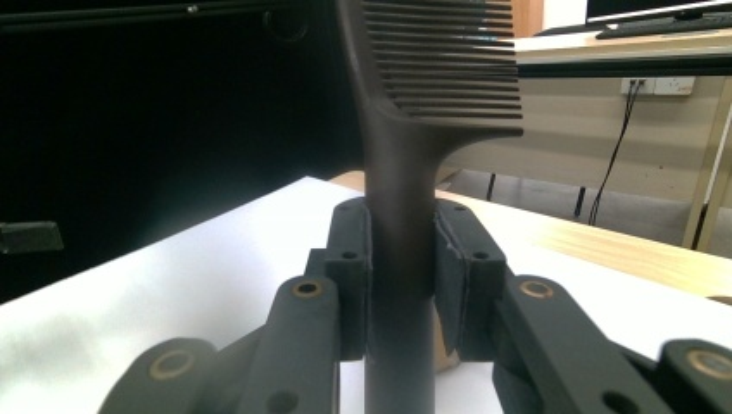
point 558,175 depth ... 4.7 ft
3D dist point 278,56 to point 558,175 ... 3.8 ft
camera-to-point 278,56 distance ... 4.5 ft
